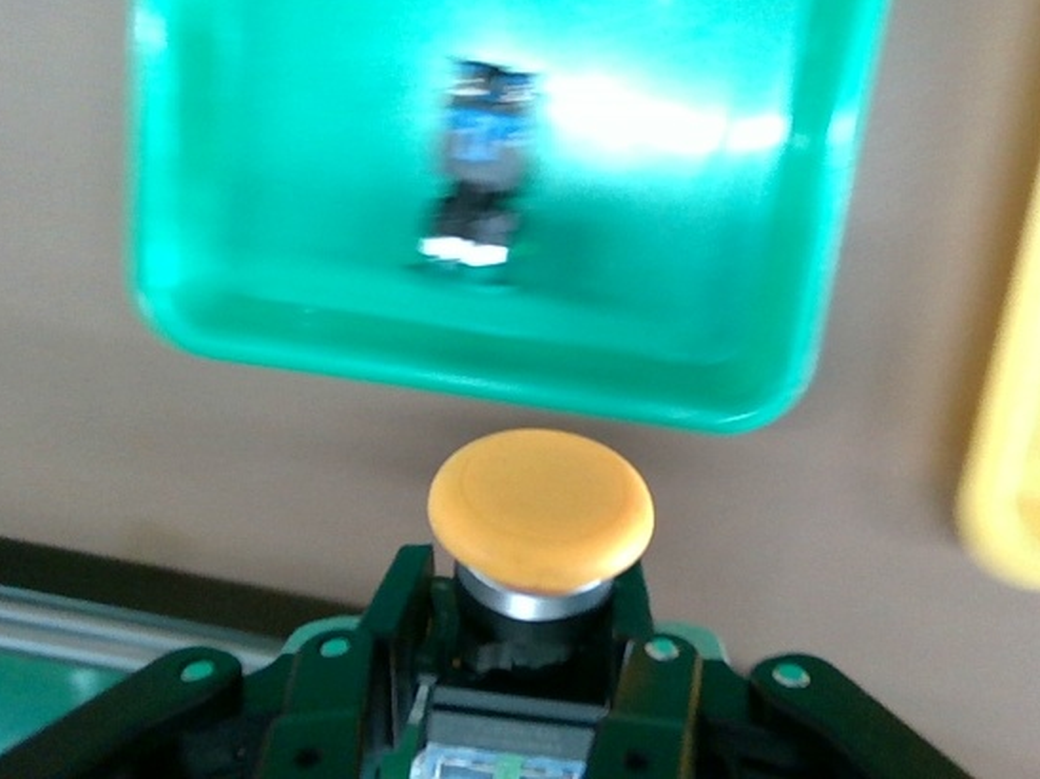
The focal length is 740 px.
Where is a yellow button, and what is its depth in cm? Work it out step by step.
Location: (542, 512)
Edge pixels: (428, 512), (653, 512)
Apparent span = 653 − 428 = 225 px
Physical span ≈ 4.3 cm
Depth = focal length × physical span ÷ apparent span = 740 × 4.3 ÷ 225 = 14.1 cm
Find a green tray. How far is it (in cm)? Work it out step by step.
Location: (691, 10)
Edge pixels: (134, 149), (856, 149)
Apparent span = 856 − 134 = 722 px
Physical span ≈ 25.6 cm
Depth = focal length × physical span ÷ apparent span = 740 × 25.6 ÷ 722 = 26.2 cm
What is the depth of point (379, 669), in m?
0.12
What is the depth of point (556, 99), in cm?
27.5
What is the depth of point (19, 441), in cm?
31.4
